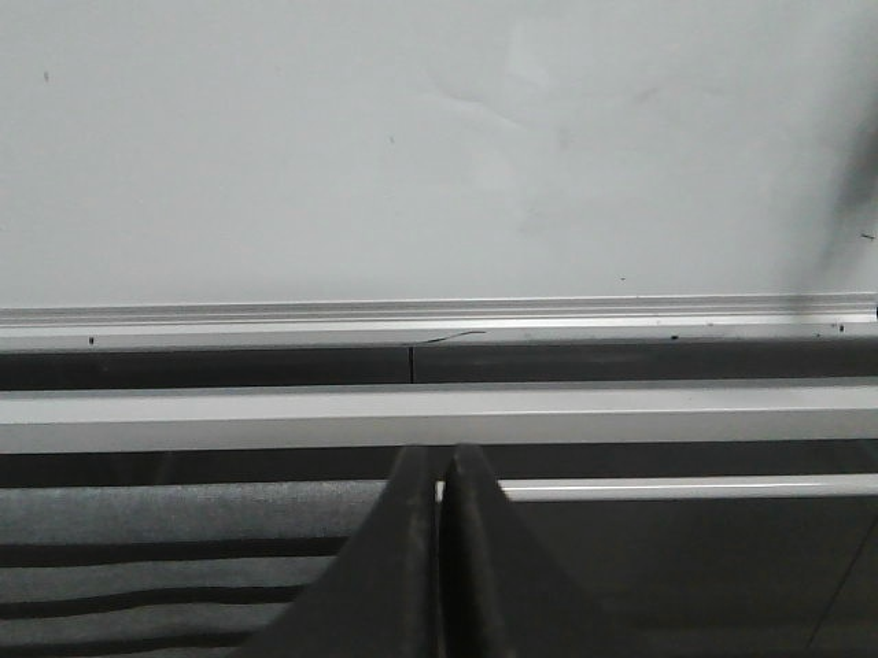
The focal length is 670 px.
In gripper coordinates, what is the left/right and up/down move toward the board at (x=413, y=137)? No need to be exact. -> It's 6 mm left and 45 mm up in the gripper's frame.
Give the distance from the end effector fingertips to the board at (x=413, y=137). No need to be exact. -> Around 131 mm to the board at (x=413, y=137).
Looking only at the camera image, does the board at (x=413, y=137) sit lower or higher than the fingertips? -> The board at (x=413, y=137) is higher in the camera image.
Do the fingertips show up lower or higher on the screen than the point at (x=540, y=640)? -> In the photo, the fingertips appear higher than the point at (x=540, y=640).
